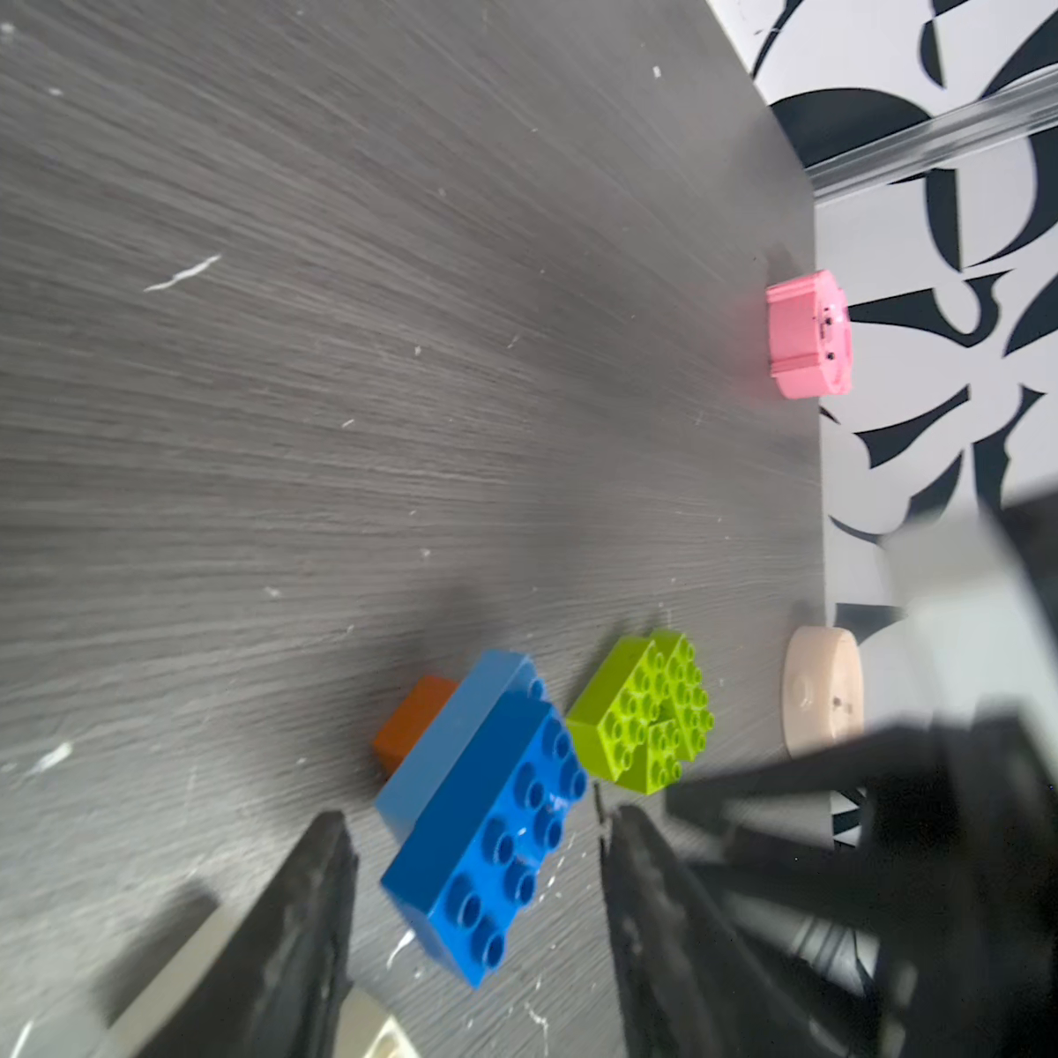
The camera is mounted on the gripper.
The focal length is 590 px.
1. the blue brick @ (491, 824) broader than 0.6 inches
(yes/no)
Yes.
